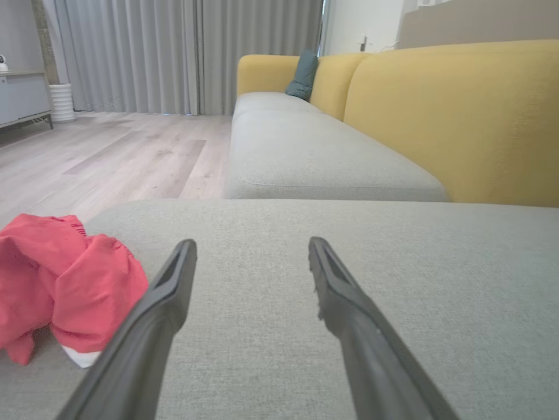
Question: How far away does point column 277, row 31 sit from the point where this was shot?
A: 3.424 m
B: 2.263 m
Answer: A

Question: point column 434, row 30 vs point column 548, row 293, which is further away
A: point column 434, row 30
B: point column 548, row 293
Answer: A

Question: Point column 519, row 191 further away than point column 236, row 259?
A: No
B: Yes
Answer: B

